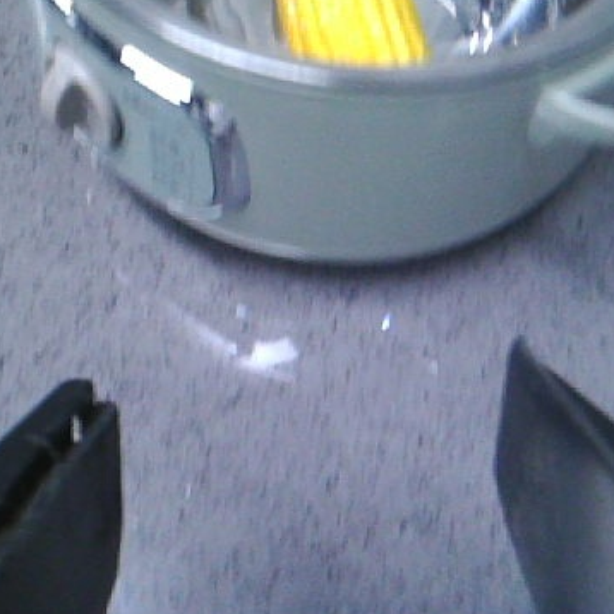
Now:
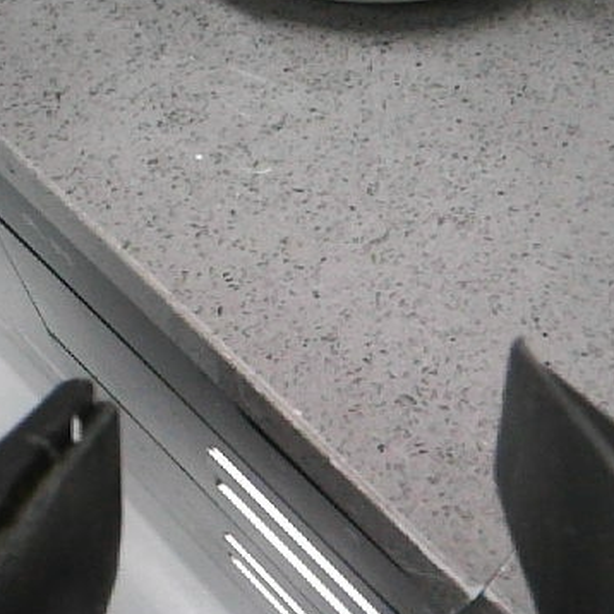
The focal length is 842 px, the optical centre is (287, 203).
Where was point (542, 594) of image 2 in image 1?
on the gripper
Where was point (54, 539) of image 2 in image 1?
on the gripper
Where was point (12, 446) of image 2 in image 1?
on the gripper
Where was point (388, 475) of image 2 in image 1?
out of view
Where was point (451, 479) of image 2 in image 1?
out of view
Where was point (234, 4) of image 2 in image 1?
[194, 243]
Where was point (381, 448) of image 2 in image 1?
out of view
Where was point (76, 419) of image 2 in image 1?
on the gripper
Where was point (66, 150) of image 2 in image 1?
hidden
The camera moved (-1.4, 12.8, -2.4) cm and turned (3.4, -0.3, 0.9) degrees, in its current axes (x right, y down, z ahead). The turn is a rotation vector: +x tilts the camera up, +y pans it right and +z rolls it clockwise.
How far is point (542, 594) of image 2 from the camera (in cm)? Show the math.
In image 1: it moves with the camera, so can't triangulate
Estimated depth: about 10.0 cm
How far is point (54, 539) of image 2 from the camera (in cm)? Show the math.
In image 1: it moves with the camera, so can't triangulate
Estimated depth: about 9.1 cm
